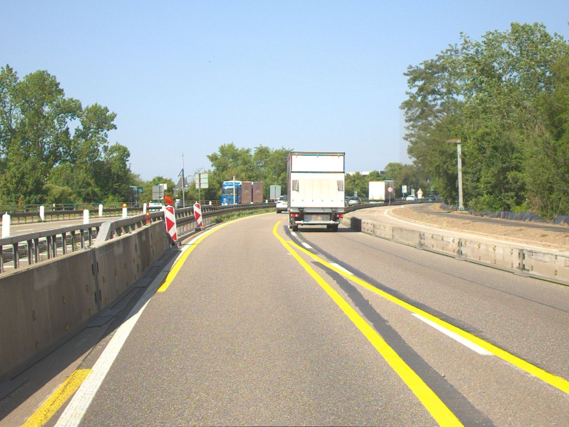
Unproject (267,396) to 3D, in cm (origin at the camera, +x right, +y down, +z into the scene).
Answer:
(-13, 140, 941)

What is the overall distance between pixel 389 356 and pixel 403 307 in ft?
16.7

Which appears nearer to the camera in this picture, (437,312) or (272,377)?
(272,377)

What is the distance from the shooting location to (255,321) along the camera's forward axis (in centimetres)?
1505

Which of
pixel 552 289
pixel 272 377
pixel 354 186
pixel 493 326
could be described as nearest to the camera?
pixel 272 377

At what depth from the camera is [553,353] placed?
39.8 feet

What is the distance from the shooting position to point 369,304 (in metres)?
17.5

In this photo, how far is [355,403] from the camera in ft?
29.9

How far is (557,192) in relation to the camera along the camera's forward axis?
6579 cm

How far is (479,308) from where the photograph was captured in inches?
661

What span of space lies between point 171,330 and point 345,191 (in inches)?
1447

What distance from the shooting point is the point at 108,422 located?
832cm

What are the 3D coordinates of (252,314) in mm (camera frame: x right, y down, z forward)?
(-420, 1315, 15973)

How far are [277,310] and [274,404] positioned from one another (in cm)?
740

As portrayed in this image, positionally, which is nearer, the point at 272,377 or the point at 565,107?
the point at 272,377

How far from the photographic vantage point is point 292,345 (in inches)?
500

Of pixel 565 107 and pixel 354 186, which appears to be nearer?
pixel 354 186

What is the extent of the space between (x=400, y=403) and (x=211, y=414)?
1.46m

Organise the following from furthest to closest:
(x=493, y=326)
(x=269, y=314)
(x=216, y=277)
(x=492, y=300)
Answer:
(x=216, y=277)
(x=492, y=300)
(x=269, y=314)
(x=493, y=326)

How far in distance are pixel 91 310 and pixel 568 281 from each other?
32.6 feet

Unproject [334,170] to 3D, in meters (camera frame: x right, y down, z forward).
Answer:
(2.09, -1.77, 50.45)

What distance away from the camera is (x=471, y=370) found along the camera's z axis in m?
10.8

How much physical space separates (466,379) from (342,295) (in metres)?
9.13
